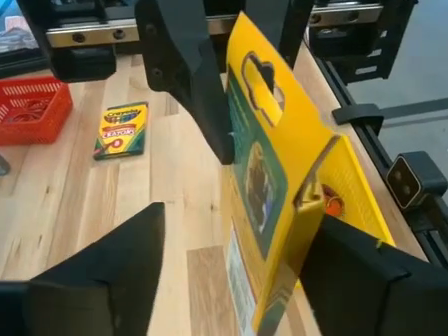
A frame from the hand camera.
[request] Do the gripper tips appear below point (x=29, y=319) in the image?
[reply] no
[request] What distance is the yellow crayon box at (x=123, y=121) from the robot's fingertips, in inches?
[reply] 16 in
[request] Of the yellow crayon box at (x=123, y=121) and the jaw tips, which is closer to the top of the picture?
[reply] the yellow crayon box at (x=123, y=121)
